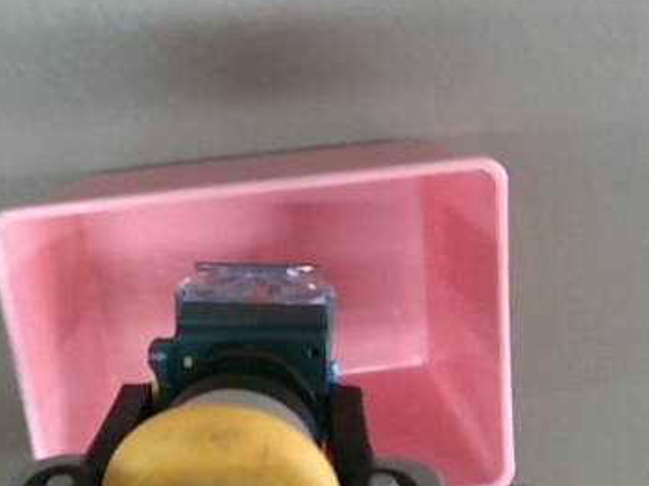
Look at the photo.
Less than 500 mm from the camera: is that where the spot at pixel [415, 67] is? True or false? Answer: true
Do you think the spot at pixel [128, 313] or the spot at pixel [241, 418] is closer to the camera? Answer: The spot at pixel [128, 313] and the spot at pixel [241, 418] differ in depth, and the closer of them is the spot at pixel [241, 418].
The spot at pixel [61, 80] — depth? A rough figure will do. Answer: Relative to the camera, the spot at pixel [61, 80] sits at a depth of 245 mm.
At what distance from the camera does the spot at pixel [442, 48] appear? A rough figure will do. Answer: From the viewpoint of this photo, the spot at pixel [442, 48] is 259 mm away.
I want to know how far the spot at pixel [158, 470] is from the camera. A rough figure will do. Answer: The camera sees the spot at pixel [158, 470] at a depth of 116 mm.
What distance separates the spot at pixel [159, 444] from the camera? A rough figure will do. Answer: From the viewpoint of this photo, the spot at pixel [159, 444] is 117 mm away.
